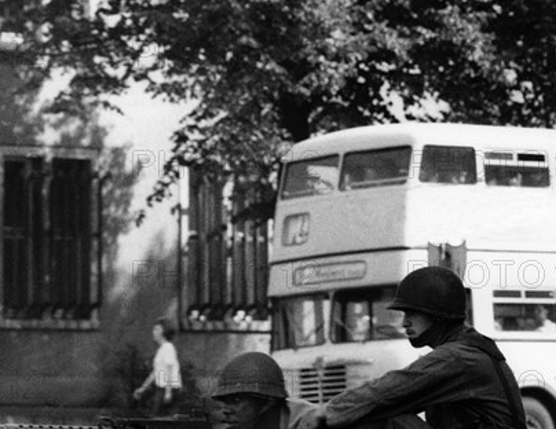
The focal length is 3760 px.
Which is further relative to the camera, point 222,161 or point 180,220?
point 180,220

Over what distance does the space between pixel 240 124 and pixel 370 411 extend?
94.3ft

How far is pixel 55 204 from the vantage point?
51.0 metres

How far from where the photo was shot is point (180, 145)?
4510 cm

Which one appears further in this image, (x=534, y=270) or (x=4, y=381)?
(x=4, y=381)

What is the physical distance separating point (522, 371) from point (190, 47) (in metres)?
5.21

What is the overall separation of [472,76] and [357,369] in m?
4.75

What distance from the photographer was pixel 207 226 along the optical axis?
51.7 meters

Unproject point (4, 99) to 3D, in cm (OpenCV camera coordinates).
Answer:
(-370, -156, 5103)

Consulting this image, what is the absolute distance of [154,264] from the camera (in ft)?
172

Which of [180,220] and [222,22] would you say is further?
[180,220]

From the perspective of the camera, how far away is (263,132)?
42066 millimetres

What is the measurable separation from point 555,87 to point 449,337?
29452 mm

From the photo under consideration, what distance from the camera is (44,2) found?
44.2 metres

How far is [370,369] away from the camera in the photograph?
39554mm

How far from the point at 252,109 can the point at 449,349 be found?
92.0 feet

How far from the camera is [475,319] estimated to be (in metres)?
40.1

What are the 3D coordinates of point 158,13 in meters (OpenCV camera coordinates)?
(-1.29, -2.19, 40.94)

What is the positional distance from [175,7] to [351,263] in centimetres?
353

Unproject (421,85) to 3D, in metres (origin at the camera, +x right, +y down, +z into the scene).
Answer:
(1.65, -1.47, 43.16)

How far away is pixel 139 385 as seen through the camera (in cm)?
5001
